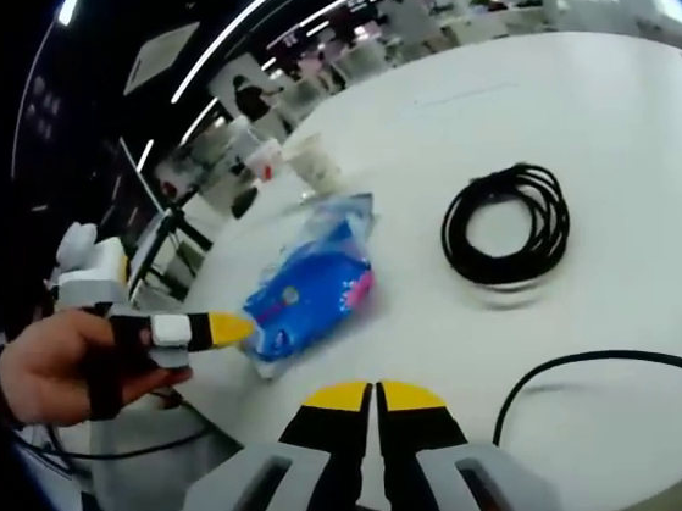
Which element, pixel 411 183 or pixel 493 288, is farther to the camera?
pixel 411 183

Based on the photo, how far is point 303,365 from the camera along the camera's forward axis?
0.216 metres

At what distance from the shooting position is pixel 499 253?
170mm

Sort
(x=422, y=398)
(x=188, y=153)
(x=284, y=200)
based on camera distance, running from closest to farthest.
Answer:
(x=422, y=398)
(x=284, y=200)
(x=188, y=153)

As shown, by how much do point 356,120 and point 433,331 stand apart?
1.791 feet

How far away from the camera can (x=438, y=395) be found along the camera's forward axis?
138 mm

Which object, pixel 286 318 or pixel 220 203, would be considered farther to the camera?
pixel 220 203

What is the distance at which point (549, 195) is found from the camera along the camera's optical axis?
15.0 centimetres

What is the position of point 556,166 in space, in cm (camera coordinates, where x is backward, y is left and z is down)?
(-17.6, -20.8, -8.9)

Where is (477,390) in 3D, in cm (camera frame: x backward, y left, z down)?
(-12.5, -8.1, 8.3)

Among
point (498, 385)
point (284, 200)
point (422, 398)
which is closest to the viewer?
point (422, 398)

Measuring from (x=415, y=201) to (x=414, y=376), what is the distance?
6.96 inches

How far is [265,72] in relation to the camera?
11.465 feet

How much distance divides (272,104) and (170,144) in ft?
8.697

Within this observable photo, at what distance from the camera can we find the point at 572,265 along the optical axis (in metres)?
0.127

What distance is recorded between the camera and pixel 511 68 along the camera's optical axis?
34.9cm

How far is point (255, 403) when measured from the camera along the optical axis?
0.720ft

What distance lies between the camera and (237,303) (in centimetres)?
35.0

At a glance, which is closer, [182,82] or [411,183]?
[411,183]

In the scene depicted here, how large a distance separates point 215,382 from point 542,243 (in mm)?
376

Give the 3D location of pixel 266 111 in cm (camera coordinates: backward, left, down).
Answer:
(-283.5, 98.8, -182.1)

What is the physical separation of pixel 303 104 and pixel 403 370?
2931mm

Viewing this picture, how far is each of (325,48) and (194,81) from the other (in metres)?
2.877
